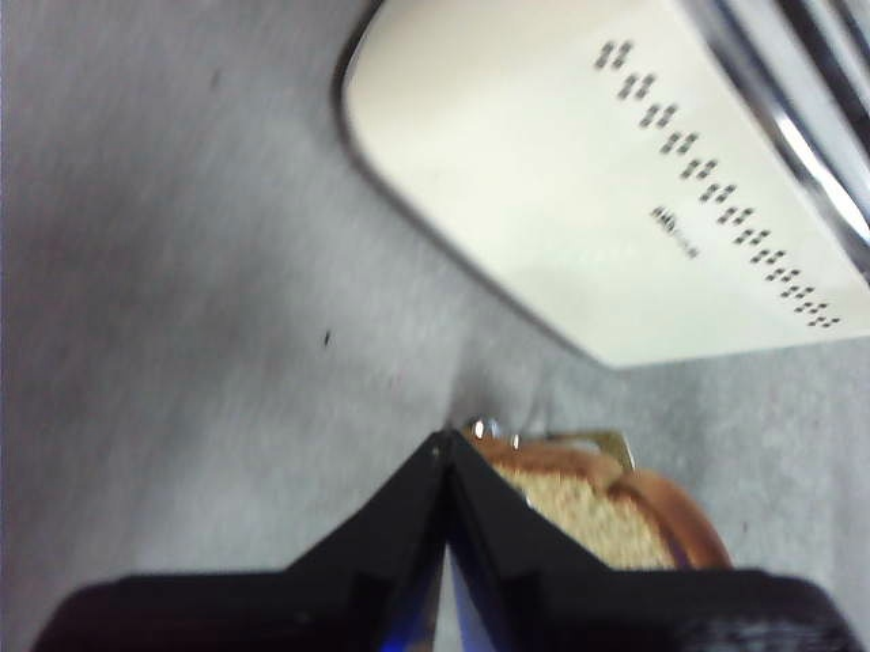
how far should the hand go to the side and up or down to be in front of the toaster
A: right 6 centimeters / down 4 centimeters
B: right 6 centimeters / up 4 centimeters
C: left 6 centimeters / down 4 centimeters
D: left 6 centimeters / up 4 centimeters
B

Is the gap between the fingertips and the rack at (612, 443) smaller than 9 centimeters?
A: Yes
B: No
B

Distance from the jaw tips to the toaster along the approach axis?
A: 2 centimeters
B: 4 centimeters
C: 7 centimeters
D: 14 centimeters
D

